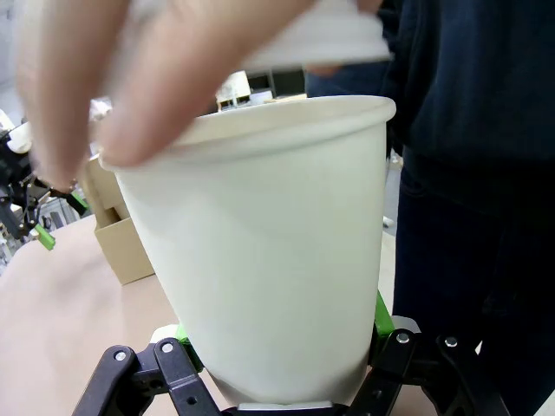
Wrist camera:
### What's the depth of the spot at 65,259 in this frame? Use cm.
52.7

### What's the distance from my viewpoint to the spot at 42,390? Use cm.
23.5

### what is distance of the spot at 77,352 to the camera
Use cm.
29.1

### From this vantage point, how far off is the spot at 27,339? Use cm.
31.6

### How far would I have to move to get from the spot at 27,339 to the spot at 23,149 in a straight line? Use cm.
26.2

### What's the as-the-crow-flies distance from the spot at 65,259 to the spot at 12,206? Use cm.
22.1

